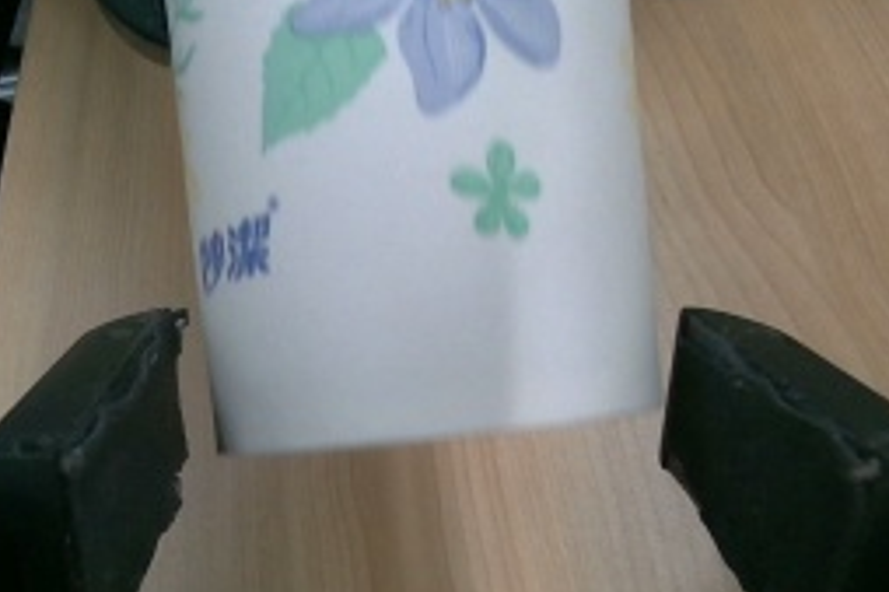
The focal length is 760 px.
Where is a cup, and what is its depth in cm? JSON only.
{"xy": [404, 29], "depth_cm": 9.7}
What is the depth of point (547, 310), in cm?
10.0
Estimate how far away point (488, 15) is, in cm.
9.7
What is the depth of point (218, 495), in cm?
20.4
